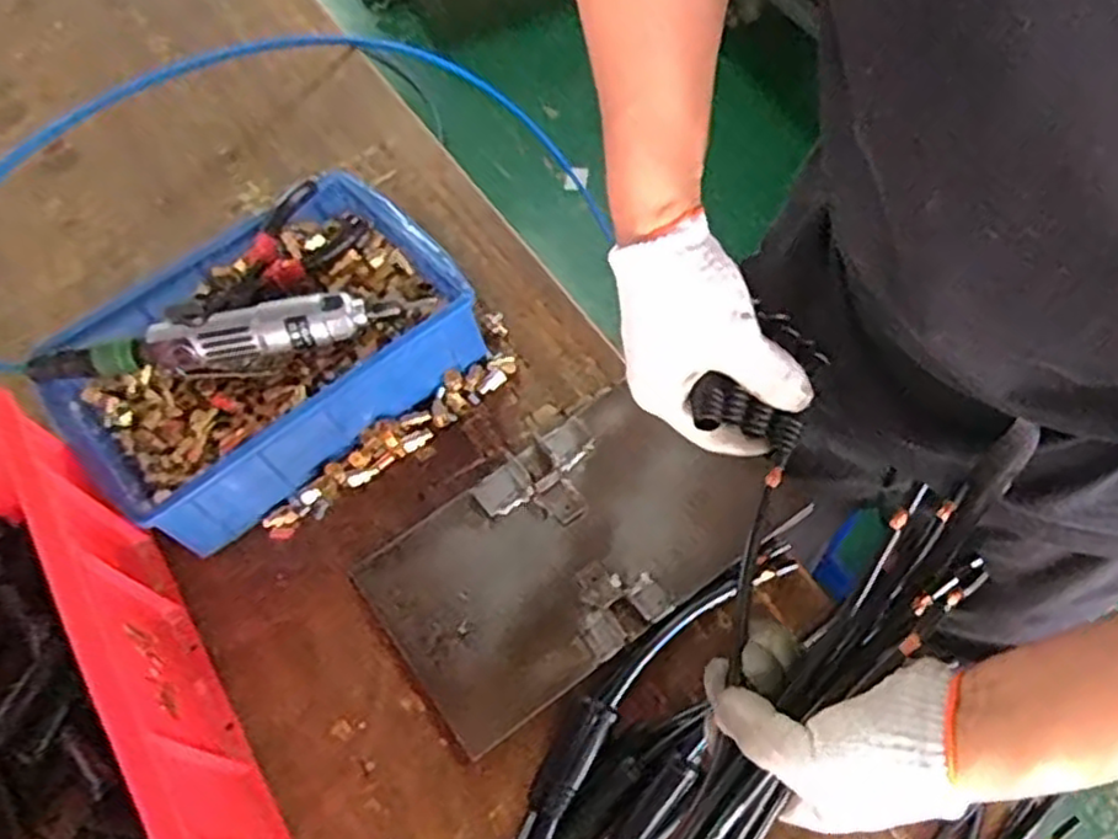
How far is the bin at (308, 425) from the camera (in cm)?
66.0
